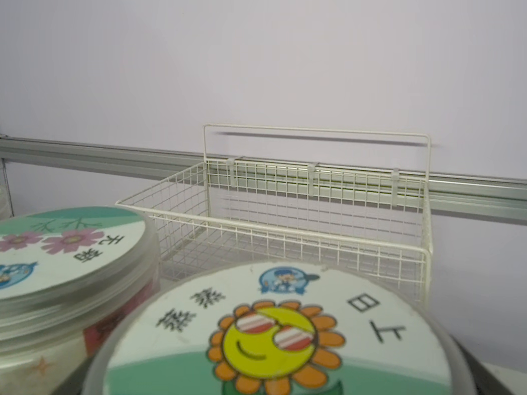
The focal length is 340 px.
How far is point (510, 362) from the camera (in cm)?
36.6
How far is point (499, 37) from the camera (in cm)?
30.6
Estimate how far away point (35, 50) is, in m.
0.541
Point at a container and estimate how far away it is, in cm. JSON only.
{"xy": [275, 364], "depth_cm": 7.1}
